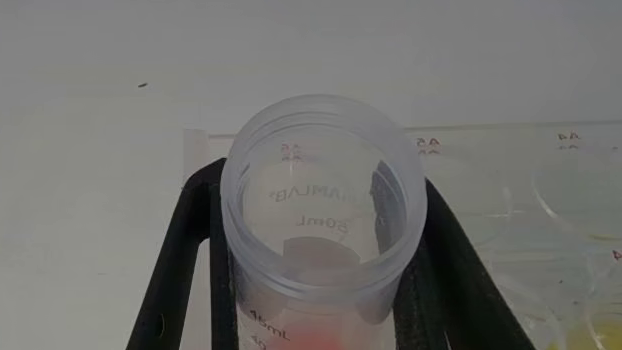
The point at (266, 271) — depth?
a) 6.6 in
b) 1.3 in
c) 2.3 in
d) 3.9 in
d
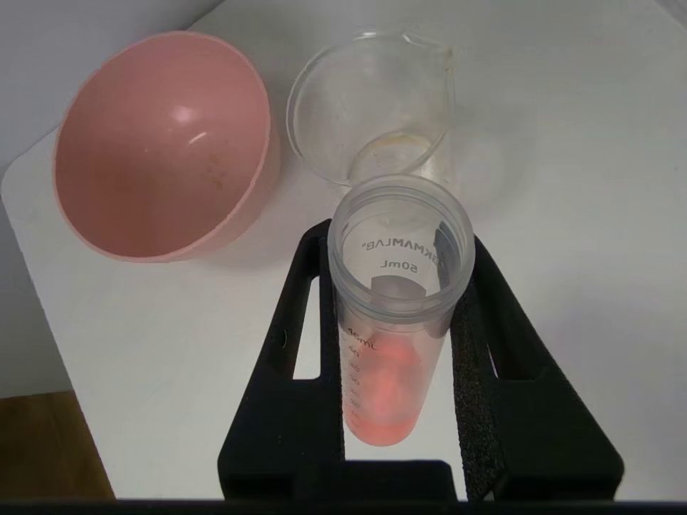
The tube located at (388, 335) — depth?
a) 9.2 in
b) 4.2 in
b
